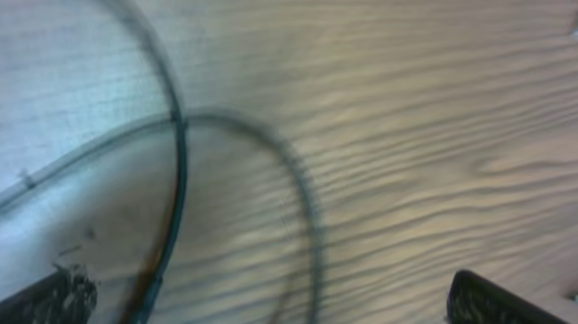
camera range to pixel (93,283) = 14.0 cm
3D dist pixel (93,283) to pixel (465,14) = 23.9 cm
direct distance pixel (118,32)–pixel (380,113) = 13.1 cm
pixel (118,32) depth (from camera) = 14.4 cm
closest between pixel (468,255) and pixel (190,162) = pixel (190,162)
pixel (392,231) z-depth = 19.5 cm
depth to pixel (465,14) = 21.5 cm
